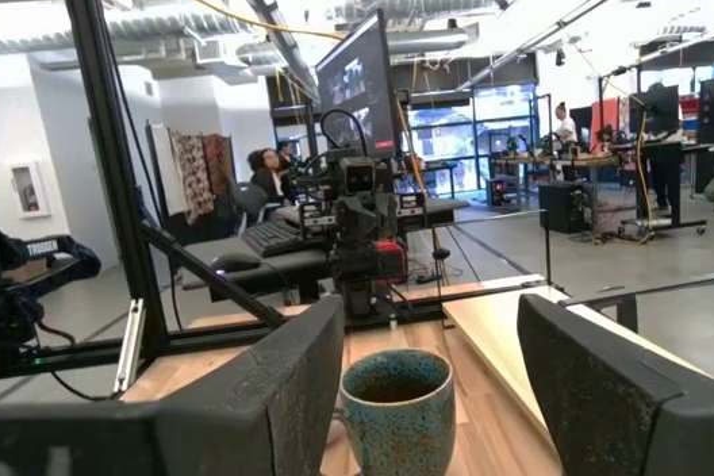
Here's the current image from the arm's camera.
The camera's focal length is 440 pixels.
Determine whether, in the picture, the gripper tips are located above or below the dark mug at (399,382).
above
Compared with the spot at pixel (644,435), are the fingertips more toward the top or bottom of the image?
top
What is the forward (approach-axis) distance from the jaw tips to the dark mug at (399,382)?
25.7 cm
